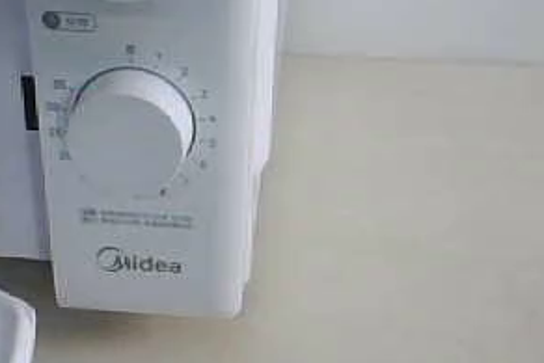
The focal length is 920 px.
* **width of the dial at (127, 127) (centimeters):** 4.6
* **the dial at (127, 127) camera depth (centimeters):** 32.5
